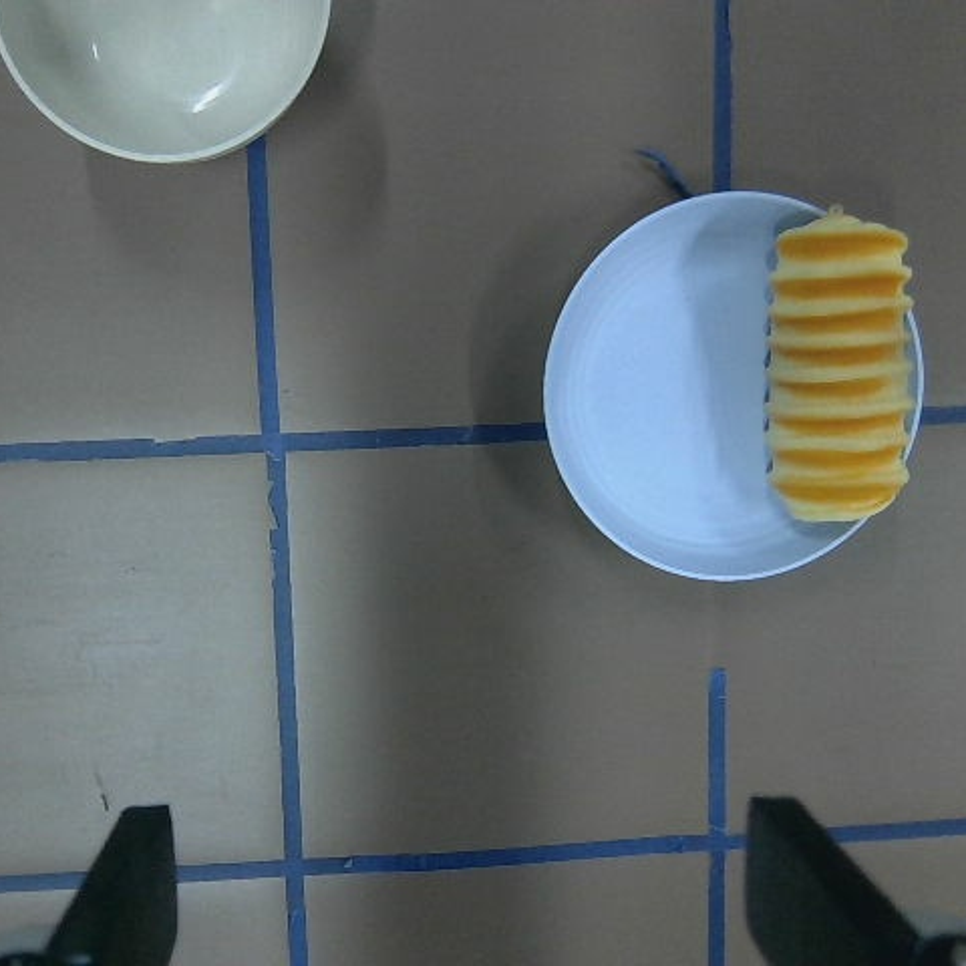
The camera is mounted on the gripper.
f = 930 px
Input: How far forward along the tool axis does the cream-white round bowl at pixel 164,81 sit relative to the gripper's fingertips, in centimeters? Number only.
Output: 33.9
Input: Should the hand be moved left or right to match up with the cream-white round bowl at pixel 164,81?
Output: left
